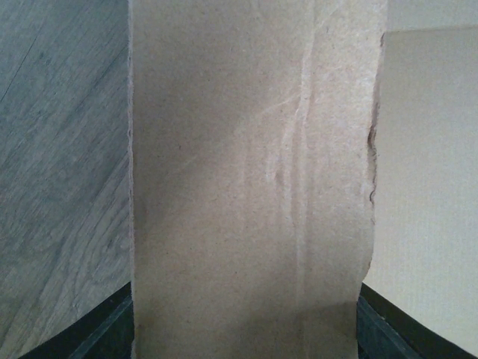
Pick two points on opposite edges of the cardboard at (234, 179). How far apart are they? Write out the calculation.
Real size: about 5.6 cm
Opposite edges: (133, 179), (373, 179)
Size in pixels = 373 - 133 = 240 px
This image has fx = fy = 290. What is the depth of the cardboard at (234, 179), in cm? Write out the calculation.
Depth = focal length * real size / size in pixels = 290 * 5.6 / 240 = 6.8 cm
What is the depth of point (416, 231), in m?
0.227
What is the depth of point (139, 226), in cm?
7.0
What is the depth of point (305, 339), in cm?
7.0
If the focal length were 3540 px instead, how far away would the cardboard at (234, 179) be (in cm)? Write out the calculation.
Depth = focal length * real size / size in pixels = 3540 * 5.6 / 240 = 82.6 cm
